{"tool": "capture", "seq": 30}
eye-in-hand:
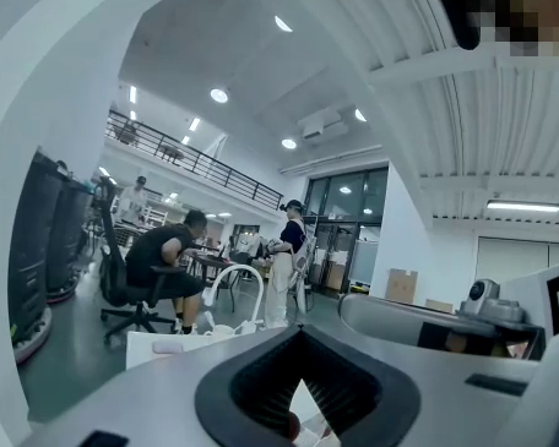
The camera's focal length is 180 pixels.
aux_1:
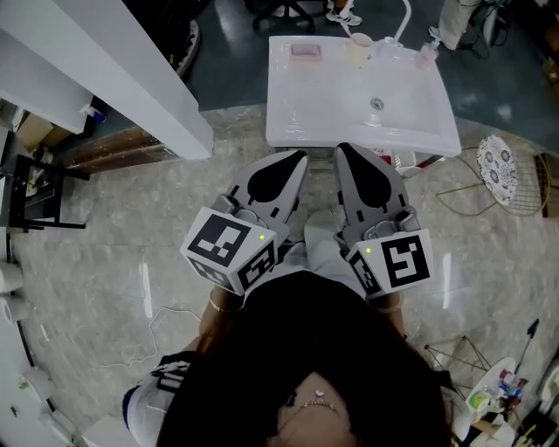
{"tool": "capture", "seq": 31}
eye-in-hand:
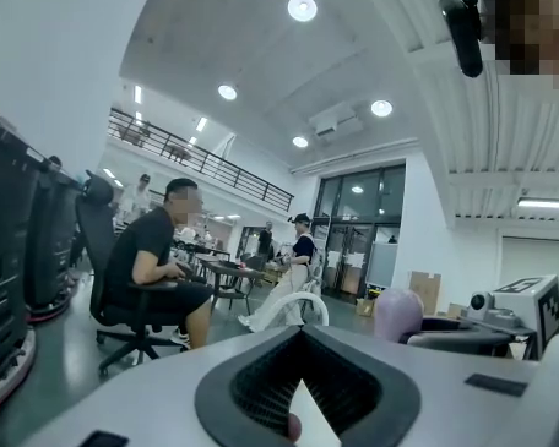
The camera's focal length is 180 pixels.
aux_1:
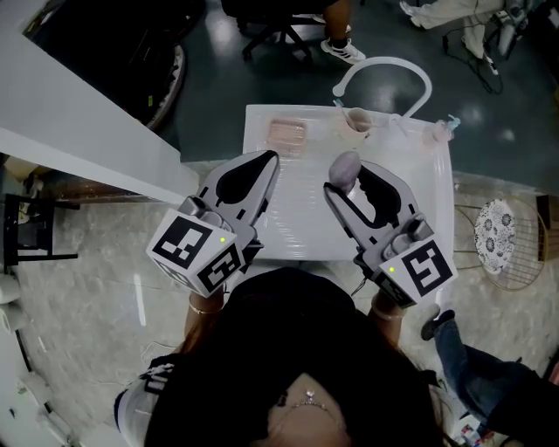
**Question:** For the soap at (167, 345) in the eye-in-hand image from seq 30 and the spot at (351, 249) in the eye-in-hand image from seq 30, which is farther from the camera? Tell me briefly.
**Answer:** The spot at (351, 249) in the eye-in-hand image from seq 30 lies farther out.

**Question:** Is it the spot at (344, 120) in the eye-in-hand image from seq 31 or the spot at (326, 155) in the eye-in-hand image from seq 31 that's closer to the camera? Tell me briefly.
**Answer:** The spot at (344, 120) in the eye-in-hand image from seq 31, I think.

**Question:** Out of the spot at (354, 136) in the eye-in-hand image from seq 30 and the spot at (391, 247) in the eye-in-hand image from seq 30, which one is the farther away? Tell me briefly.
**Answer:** The more distant is the spot at (354, 136) in the eye-in-hand image from seq 30.

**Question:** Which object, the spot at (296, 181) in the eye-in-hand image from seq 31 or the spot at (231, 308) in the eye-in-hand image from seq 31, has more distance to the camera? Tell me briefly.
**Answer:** It's the spot at (296, 181) in the eye-in-hand image from seq 31.

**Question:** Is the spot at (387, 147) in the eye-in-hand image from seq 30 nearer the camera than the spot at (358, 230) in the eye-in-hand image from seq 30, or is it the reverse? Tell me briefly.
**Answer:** The closer one is the spot at (387, 147) in the eye-in-hand image from seq 30.

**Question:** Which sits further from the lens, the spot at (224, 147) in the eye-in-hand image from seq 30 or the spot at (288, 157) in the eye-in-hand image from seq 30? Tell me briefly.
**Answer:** The spot at (288, 157) in the eye-in-hand image from seq 30 is further.

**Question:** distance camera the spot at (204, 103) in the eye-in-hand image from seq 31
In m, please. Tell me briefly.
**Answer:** Around 5.31 meters.

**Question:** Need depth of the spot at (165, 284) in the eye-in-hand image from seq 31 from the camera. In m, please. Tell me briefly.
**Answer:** Depth: 0.83 meters.

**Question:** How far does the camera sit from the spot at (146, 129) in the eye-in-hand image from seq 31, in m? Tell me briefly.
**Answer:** The spot at (146, 129) in the eye-in-hand image from seq 31 sits about 4.70 meters away.

